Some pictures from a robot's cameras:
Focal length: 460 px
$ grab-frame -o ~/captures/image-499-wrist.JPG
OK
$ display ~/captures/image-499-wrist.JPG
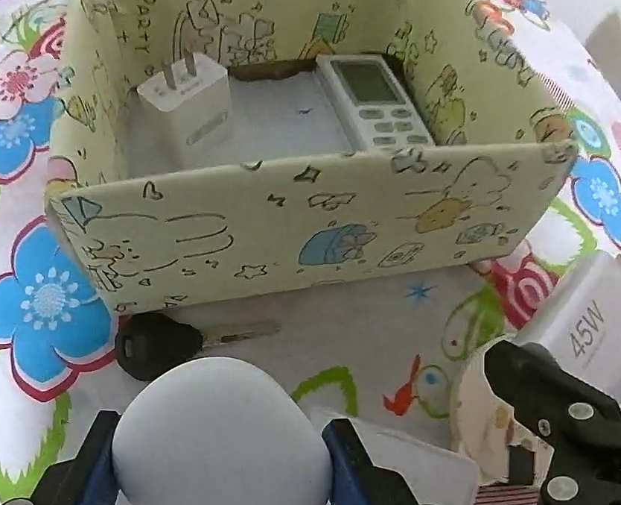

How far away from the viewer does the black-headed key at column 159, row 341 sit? 19.1 centimetres or so.
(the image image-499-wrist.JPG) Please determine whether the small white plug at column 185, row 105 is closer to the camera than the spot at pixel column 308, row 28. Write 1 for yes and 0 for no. 1
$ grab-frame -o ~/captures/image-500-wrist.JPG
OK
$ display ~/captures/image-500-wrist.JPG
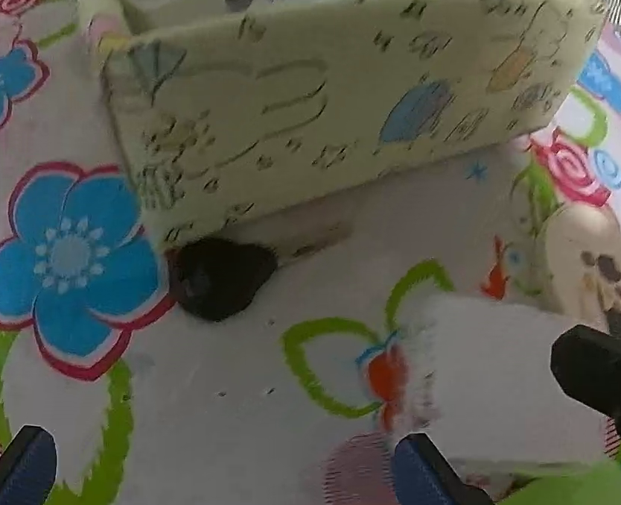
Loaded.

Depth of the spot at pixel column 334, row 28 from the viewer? Depth: 10.1 centimetres.
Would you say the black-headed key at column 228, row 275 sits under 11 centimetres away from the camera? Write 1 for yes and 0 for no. 0
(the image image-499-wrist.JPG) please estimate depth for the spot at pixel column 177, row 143 21.3 centimetres, roughly.
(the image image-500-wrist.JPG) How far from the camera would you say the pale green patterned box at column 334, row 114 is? About 13.1 centimetres from the camera.
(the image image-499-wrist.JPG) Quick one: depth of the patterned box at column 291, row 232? Around 15.6 centimetres.
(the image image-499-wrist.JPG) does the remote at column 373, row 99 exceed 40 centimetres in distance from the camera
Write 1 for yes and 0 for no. 0
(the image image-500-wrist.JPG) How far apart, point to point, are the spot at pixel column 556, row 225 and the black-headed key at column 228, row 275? That's roughly 15.4 centimetres.
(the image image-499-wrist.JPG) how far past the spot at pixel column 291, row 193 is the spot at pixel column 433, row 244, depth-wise Estimated 5.9 centimetres.
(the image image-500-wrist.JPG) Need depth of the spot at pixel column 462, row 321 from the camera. I'd say 14.3 centimetres.
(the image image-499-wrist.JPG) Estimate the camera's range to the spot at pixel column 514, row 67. 18.3 centimetres or so.
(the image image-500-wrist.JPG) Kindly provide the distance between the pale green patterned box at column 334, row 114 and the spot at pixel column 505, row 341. They're about 9.0 centimetres apart.
